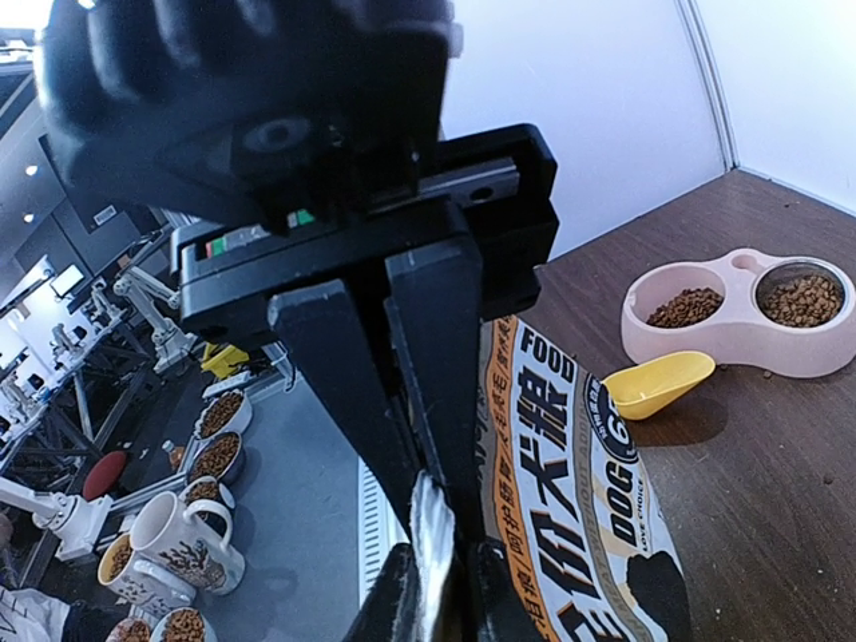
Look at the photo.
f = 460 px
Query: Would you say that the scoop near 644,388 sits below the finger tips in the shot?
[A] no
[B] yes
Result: A
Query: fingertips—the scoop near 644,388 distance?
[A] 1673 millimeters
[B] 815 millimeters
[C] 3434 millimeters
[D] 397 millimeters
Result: D
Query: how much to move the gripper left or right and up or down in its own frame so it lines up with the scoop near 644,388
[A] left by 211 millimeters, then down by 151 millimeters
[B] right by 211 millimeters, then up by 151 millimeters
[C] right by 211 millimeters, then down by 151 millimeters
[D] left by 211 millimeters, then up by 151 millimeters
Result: C
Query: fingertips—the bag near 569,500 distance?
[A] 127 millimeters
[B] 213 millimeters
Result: A
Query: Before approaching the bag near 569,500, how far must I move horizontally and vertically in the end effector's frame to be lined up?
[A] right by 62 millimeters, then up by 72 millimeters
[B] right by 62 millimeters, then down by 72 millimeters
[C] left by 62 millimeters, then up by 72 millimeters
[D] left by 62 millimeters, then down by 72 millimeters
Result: B
